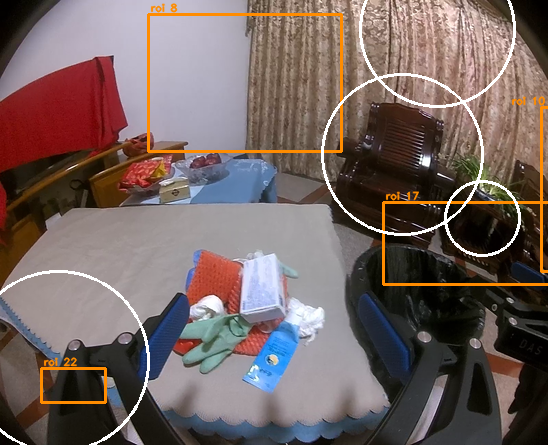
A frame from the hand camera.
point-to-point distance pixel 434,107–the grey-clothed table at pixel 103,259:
241 cm
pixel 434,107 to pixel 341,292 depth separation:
82 cm
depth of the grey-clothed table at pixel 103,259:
44 cm
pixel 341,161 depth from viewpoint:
212 cm
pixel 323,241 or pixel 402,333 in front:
pixel 402,333
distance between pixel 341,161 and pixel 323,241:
187 cm
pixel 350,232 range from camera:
146 cm
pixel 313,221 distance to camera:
62 cm
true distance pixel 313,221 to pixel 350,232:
94 cm
